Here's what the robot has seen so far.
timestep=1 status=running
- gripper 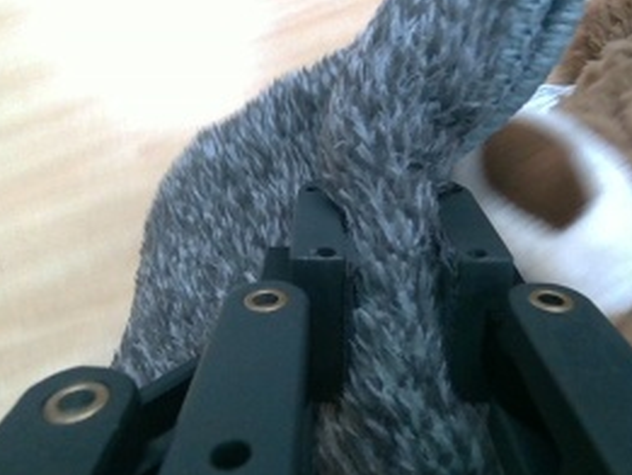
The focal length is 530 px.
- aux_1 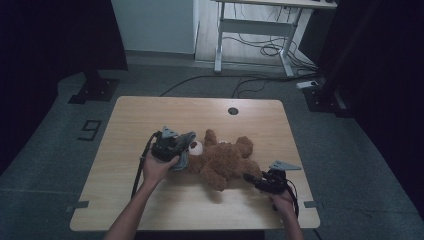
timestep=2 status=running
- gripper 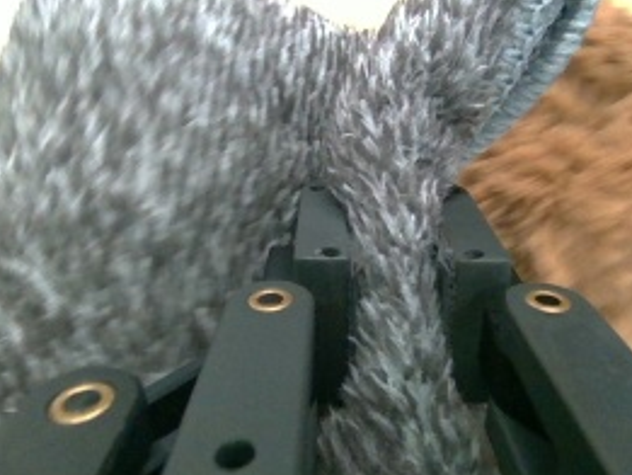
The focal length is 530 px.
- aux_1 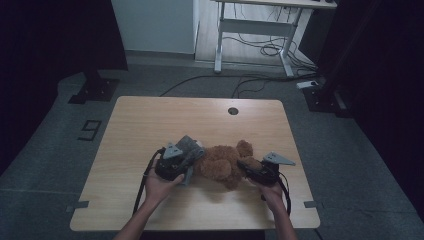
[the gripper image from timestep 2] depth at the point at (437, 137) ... 9.8 cm
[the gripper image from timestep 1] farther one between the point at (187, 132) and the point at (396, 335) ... the point at (187, 132)
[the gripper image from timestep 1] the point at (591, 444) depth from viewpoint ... 5.0 cm
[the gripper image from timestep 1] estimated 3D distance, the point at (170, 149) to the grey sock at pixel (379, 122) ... 17.9 cm
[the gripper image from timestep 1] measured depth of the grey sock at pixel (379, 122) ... 9.7 cm
